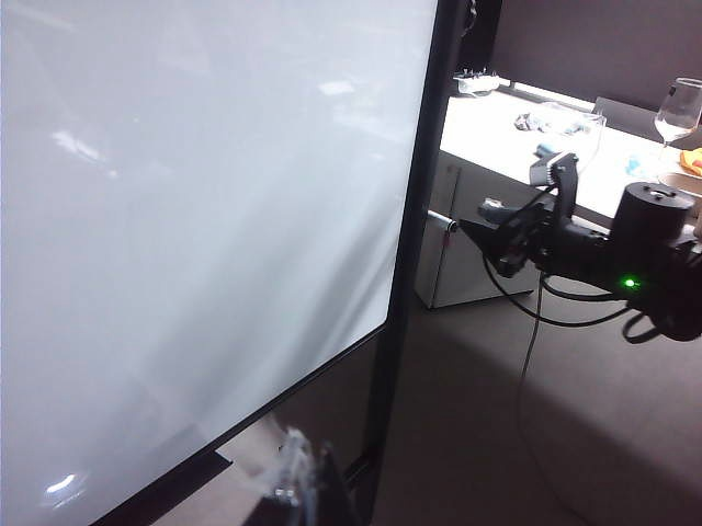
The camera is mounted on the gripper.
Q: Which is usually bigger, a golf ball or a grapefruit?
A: A grapefruit is usually bigger than a golf ball.
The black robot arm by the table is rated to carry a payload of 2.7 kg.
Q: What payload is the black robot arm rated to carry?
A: The black robot arm is rated to carry 2.7 kg.
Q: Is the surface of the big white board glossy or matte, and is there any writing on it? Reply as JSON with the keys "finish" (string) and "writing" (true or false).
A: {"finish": "glossy", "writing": false}
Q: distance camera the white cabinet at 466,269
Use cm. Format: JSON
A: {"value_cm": 185.7}
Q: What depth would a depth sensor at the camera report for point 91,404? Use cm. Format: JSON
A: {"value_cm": 41.5}
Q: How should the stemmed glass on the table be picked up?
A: Grip it gently and keep it upright, because glass breaks easily.
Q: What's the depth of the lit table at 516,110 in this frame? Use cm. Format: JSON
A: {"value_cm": 159.4}
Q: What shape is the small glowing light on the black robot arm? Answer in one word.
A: Round
